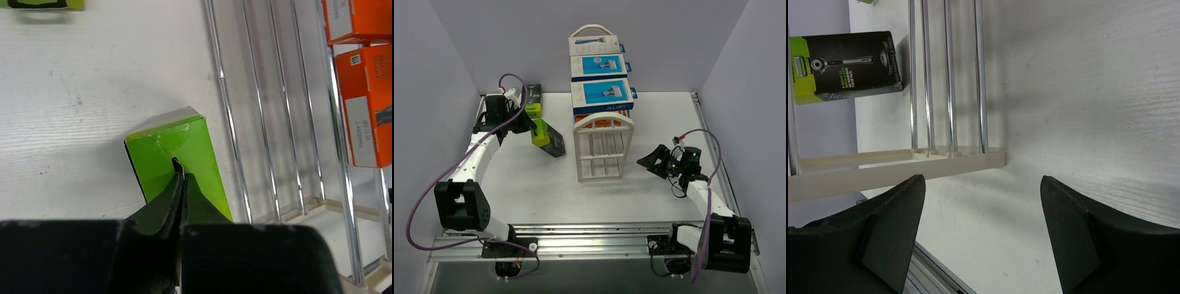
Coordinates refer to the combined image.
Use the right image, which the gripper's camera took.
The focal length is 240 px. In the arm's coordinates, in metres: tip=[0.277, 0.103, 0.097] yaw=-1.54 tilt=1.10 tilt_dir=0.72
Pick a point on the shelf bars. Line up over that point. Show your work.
Shelf bars: pixel (948, 80)
Going straight down, the gripper lands at: (1064, 160)
Offset right in the picture ≈ -0.161 m
Offset up in the picture ≈ 0.087 m
Picture right, in the arm's axes = (cos(yaw), sin(yaw)) = (cos(-1.54), sin(-1.54)) = (0.031, -1.000)
Picture up, in the arm's axes = (-sin(yaw), cos(yaw)) = (1.000, 0.031)
Move = offset right * picture right + offset up * picture up = -0.161 * (0.031, -1.000) + 0.087 * (1.000, 0.031) = (0.082, 0.164) m
New position = tip + move = (0.277, 0.103) + (0.082, 0.164) = (0.359, 0.267) m
Length of the move = sqrt(0.082^2 + 0.164^2) = 0.183 m
Already lined up (within 0.02 m)? 0.183 >= 0.02, so no
